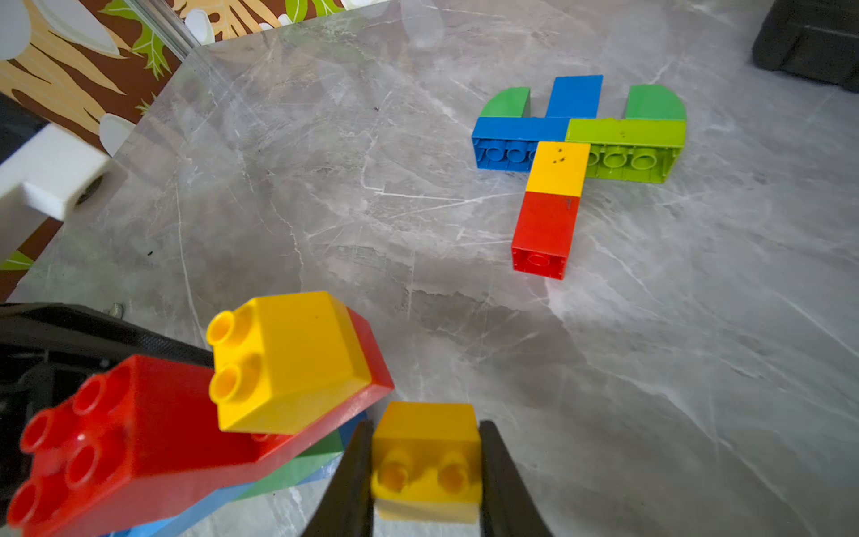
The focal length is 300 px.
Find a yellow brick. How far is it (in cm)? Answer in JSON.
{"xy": [291, 364], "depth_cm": 8.1}
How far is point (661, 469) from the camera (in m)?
0.144
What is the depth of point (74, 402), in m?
0.082
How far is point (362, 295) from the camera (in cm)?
23.2
